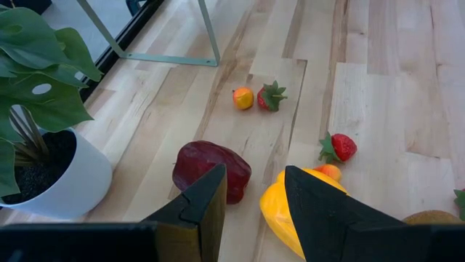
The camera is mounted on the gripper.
The hand-frame displacement from the fingertips to the yellow pepper is 2.4 centimetres to the right, 7.2 centimetres down and 8.0 centimetres forward.
Laterally, the maroon fruit at (200,153) lies away from the gripper tips by 4.6 centimetres to the left.
The remaining forward travel before the fingers are even with the yellow fruit at (243,94) is 22.8 centimetres.
Projected onto the approach axis, the distance from the fingertips to the maroon fruit at (200,153) comes to 12.6 centimetres.
